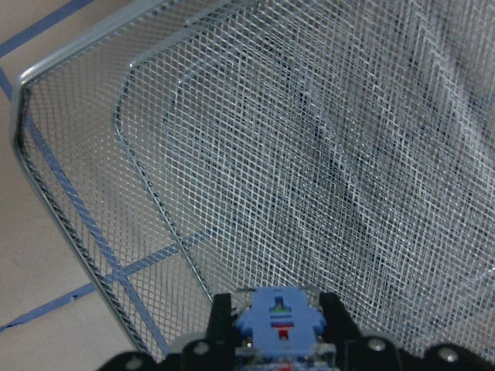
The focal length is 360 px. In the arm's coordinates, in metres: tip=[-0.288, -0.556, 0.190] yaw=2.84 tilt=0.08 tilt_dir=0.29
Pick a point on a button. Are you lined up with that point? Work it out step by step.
Button: pixel (279, 324)
Where the gripper would land: (274, 228)
Error right in the image ≈ 0.001 m
Error up in the image ≈ 0.012 m, after correcting for the viewing angle (in raw pixels, the point is below the landing spot)
Image right, in the arm's axes = (cos(yaw), sin(yaw)) = (cos(2.84), sin(2.84)) = (-0.955, 0.297)
Image up, in the arm's axes = (-sin(yaw), cos(yaw)) = (-0.297, -0.955)
Move = error right * image right + error up * image up = 0.001 * (-0.955, 0.297) + 0.012 * (-0.297, -0.955) = (-0.005, -0.011) m
Target = tip + move = (-0.288, -0.556) + (-0.005, -0.011) = (-0.293, -0.567) m
Length of the move = sqrt((-0.005)^2 + (-0.011)^2) = 0.012 m
Lined up (within 0.02 m)? 0.012 < 0.02, so yes
